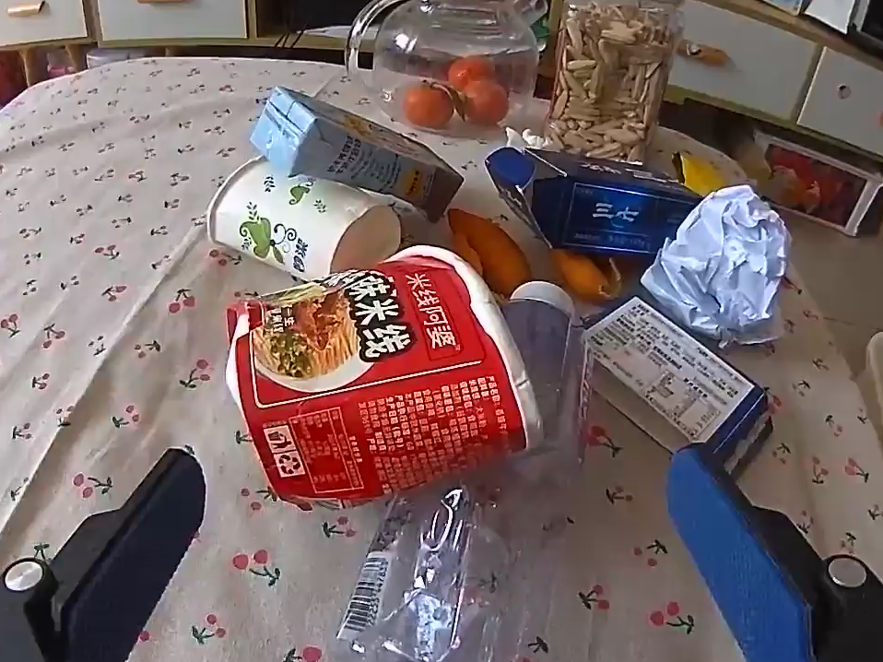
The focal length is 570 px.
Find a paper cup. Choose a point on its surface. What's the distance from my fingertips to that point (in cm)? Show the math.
Where the fingertips would meet: at (435, 444), depth ≈ 13.1 cm
Paper cup: at (311, 230), depth ≈ 26.8 cm
Ahead = object depth − fingertip depth = 26.8 − 13.1 = 13.7 cm
Right of the fingertips ≈ -6.0 cm
Down from the fingertips ≈ -6.7 cm
Distance = √(ahead² + right² + down²) = √(13.7² + (-6.0)² + (-6.7)²) = 16.4 cm
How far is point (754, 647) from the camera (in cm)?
6.5
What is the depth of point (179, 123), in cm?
42.7
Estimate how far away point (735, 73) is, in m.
0.86
